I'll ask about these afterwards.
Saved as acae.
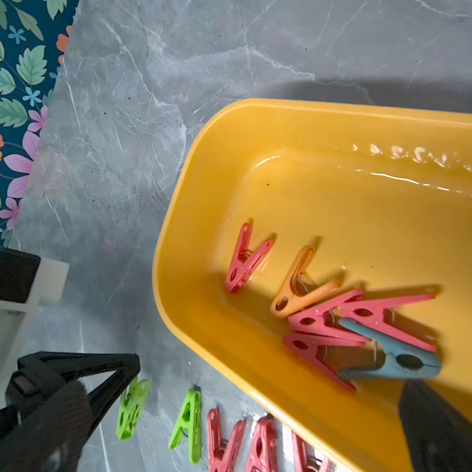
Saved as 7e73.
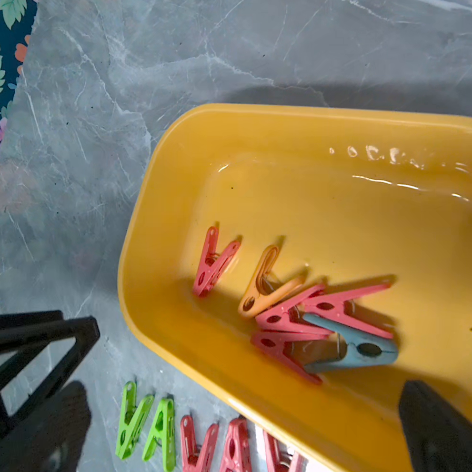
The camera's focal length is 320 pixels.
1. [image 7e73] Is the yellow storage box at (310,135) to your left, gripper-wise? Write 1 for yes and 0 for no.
0
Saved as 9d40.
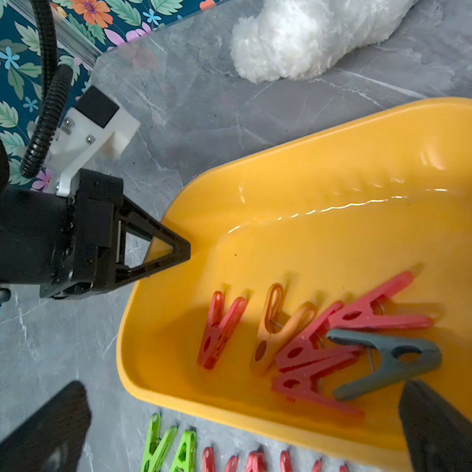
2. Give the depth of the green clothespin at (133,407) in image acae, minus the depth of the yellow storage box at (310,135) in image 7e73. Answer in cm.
6.9 centimetres
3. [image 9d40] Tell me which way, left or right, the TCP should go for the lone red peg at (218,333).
left
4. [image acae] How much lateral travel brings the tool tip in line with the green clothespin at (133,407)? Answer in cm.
left: 8.9 centimetres
